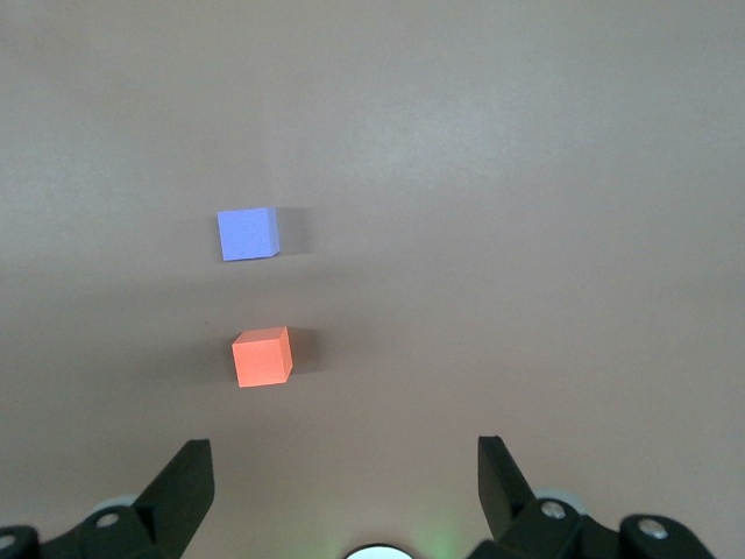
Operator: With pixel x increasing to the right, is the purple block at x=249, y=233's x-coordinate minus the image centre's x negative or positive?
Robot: negative
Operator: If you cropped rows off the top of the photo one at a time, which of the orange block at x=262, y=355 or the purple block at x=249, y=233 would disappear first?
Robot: the purple block
